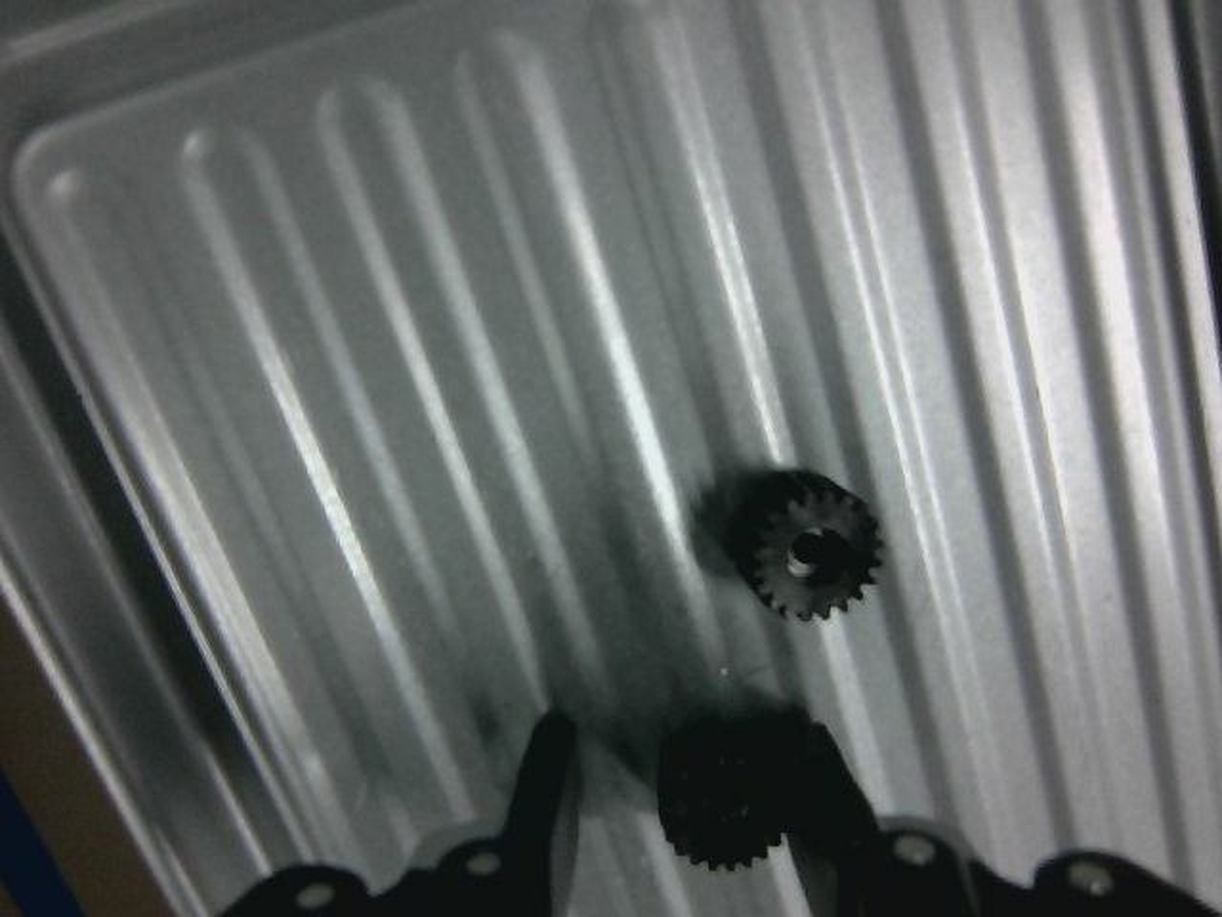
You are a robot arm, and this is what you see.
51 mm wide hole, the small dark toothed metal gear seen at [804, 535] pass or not Yes.
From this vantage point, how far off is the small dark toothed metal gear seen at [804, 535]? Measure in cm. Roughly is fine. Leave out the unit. 14
